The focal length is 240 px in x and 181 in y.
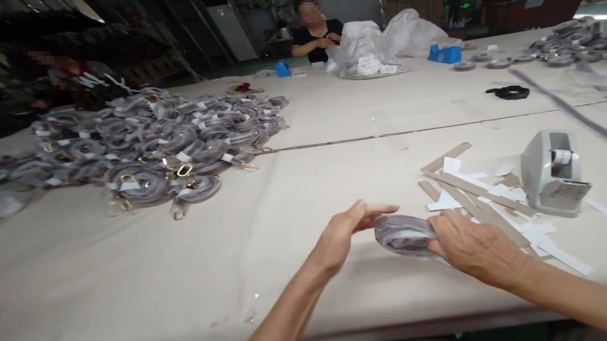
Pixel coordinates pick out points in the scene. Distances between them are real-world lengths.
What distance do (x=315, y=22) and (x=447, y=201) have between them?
192.5 cm

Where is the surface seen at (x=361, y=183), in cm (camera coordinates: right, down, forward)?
(13.5, 4.0, 53.9)

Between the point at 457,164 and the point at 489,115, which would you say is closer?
the point at 457,164

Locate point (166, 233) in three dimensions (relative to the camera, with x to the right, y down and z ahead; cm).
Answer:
(-27.8, 17.7, 60.7)

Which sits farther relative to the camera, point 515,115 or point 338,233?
point 515,115

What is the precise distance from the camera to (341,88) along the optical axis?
3.678 ft

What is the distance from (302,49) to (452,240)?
191.3 cm

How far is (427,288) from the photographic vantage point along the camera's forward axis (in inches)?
12.61

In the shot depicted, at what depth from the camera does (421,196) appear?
457 mm

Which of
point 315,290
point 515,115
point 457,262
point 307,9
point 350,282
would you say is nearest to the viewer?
point 457,262

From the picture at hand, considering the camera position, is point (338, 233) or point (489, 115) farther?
point (489, 115)

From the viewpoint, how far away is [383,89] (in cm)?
98.0

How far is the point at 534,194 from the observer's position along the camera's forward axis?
0.349m

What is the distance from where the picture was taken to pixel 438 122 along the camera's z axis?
66.2cm

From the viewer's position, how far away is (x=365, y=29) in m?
1.079

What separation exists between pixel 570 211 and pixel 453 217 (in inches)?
10.58

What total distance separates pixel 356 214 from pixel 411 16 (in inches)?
65.26

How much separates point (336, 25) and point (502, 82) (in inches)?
58.59

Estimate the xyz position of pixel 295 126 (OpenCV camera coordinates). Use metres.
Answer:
(-0.022, -0.212, 0.882)

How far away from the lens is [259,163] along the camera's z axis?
742 mm

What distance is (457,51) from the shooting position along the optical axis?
1020mm

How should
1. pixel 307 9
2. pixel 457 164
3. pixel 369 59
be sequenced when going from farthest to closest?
pixel 307 9
pixel 369 59
pixel 457 164

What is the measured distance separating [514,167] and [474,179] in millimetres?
108
